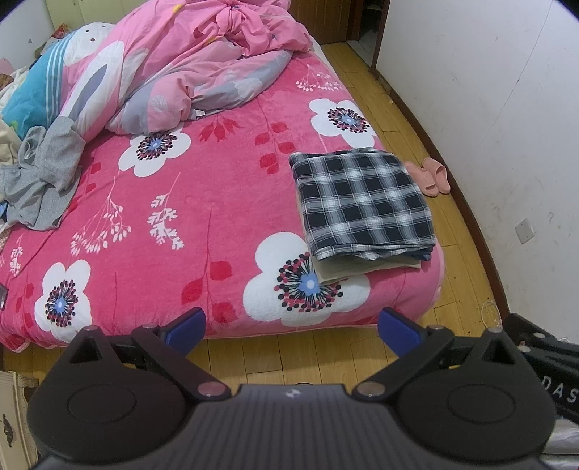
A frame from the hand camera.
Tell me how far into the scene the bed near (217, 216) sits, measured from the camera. About 22.9 inches
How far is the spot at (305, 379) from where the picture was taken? About 33.9 inches
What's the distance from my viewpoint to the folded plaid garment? About 18.6 inches
